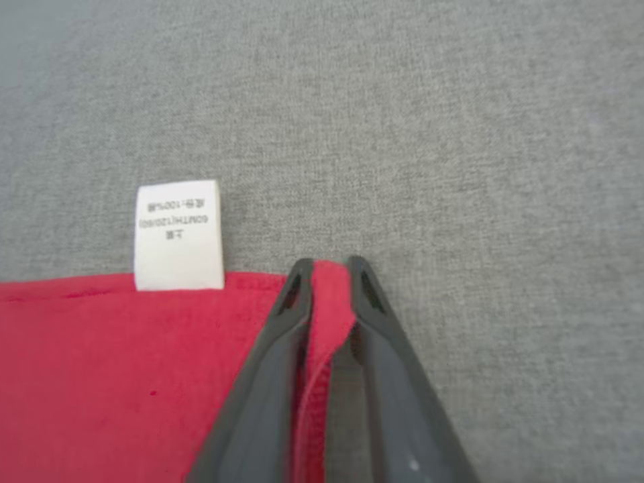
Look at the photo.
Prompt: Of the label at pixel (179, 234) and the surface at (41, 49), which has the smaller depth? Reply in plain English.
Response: The label at pixel (179, 234) is the nearer one.

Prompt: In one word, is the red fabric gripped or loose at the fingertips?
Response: Gripped

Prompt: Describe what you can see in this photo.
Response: A gripper with two dark fingers is at the bottom of the view, with a piece of red fabric between its fingertips. A white tag with printed text sticks out from the top edge of the fabric. Everything is against a plain grey surface.

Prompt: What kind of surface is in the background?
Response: It is a plain grey surface that looks like woven cloth.

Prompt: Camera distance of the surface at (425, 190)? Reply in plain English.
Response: Around 10.1 cm.

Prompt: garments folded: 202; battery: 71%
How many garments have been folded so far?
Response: 202 garments

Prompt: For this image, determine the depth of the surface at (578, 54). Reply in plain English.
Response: Roughly 10.7 cm.

